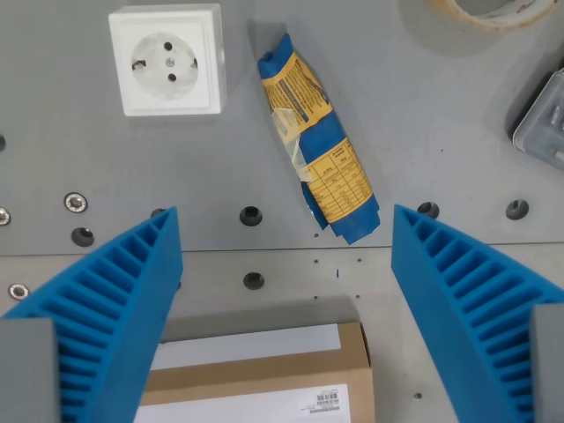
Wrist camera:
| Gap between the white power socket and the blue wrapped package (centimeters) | 2.3 |
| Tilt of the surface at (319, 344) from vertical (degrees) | 1 |
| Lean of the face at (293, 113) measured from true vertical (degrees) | 73 |
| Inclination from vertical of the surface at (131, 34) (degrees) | 76 |
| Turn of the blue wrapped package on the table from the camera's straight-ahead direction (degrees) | 26 |
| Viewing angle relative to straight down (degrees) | 25 |
